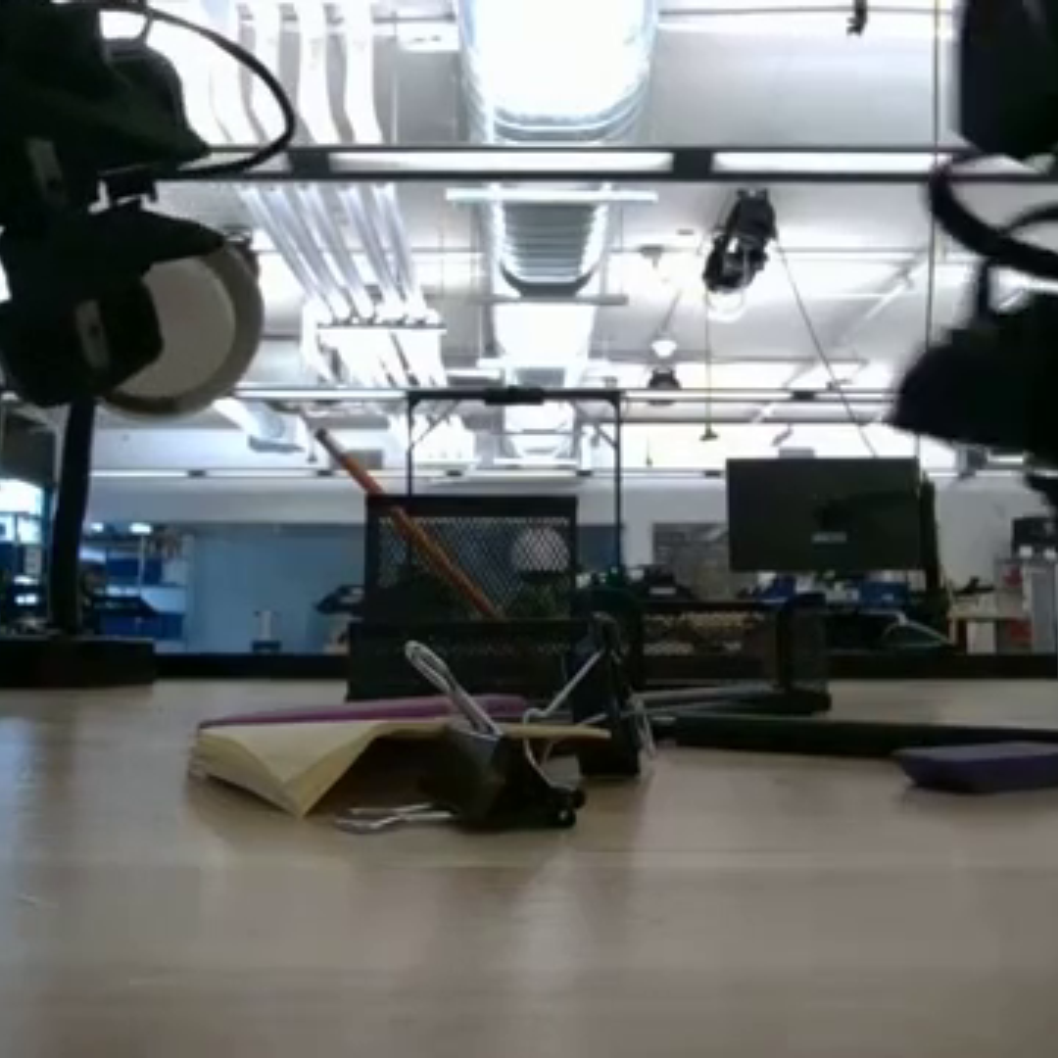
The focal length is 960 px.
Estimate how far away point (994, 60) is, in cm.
23.8
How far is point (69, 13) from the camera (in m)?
0.32
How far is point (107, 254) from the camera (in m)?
0.33
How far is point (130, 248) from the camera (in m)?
0.33
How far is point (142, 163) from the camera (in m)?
0.40
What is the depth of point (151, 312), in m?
0.41
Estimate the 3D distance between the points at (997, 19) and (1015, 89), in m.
0.02
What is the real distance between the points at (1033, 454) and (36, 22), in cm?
32.8
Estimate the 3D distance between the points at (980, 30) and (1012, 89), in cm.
2.3
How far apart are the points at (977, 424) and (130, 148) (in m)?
0.27
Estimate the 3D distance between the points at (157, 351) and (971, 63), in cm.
32.5
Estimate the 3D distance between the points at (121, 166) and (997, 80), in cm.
32.8
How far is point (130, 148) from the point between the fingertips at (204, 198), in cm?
2.6
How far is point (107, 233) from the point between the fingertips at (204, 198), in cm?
4.2
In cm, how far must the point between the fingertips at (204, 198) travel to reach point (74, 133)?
4.2
